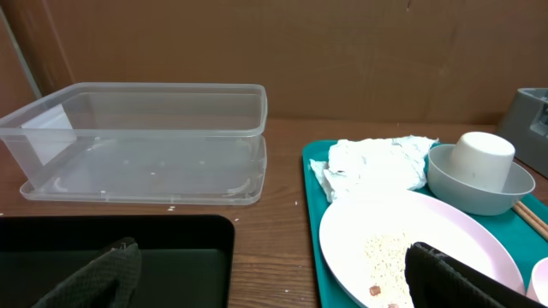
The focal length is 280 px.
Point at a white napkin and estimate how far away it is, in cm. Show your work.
Location: (375, 165)
Opposite edges: (315, 173), (423, 158)
Size in the image = √((423 - 315)² + (173 - 158)²) = 109 px
Actual size ≈ 15.6 cm
Depth = focal length × actual size / size in the image = 280 × 15.6 / 109 = 40.1 cm
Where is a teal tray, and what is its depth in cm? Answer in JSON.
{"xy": [522, 240], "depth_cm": 31.7}
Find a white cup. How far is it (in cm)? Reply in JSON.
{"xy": [482, 154], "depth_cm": 32.7}
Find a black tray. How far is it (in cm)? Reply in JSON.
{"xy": [50, 245], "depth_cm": 28.4}
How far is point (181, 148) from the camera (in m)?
0.321
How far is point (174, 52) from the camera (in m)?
0.555
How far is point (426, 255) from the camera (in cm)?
8.4
